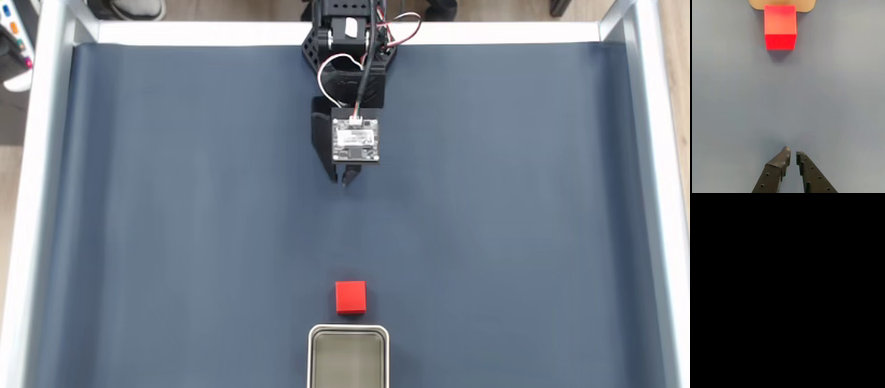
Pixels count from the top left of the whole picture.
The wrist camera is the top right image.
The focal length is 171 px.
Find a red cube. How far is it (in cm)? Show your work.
Pixel: (781, 27)
Edges: (764, 27), (796, 27)
Size in the image = 796 - 764 = 32 px
Actual size ≈ 3.0 cm
Distance from the camera = focal length · actual size / size in the image = 171 · 3.0 / 32 = 16.0 cm
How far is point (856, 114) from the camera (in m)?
0.176
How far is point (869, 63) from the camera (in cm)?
18.5
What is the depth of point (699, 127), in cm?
16.9
